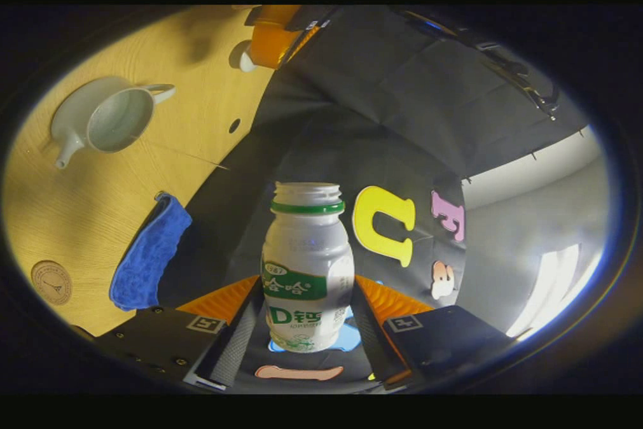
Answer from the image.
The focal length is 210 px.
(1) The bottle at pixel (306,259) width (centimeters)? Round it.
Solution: Approximately 6 cm.
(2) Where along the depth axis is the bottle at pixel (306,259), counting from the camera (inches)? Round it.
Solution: Approximately 4 in.
